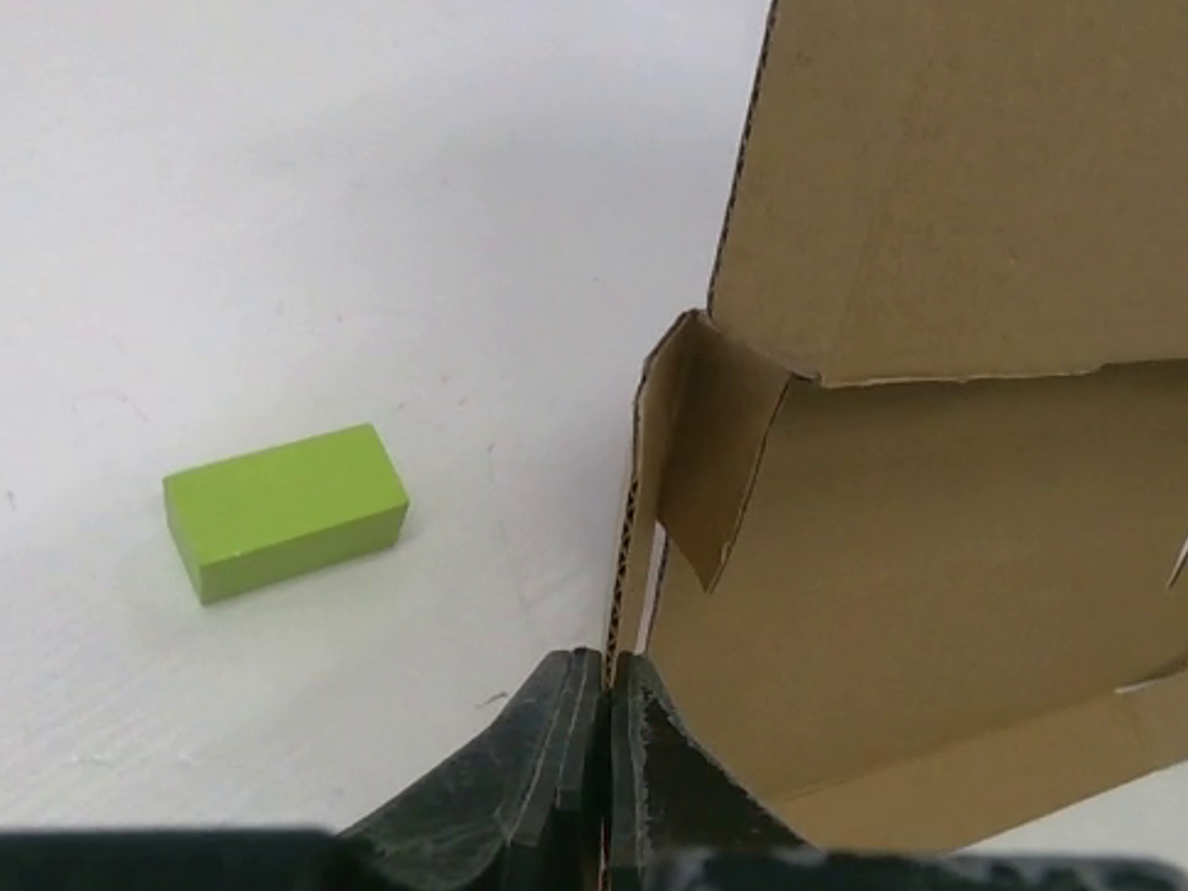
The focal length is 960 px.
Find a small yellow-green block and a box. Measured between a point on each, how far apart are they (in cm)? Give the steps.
Small yellow-green block: at (266, 516), depth ≈ 22.0 cm
Box: at (1024, 435), depth ≈ 21.3 cm
Gap across the image ≈ 17.2 cm
Depth gap = 22.0 - 21.3 = 0.7 cm
Total distance = √(gap across the image² + depth gap²) = √(17.2² + 0.7²) = 17.2 cm
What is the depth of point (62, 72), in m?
0.282
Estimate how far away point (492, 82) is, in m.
0.344
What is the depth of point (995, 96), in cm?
12.2
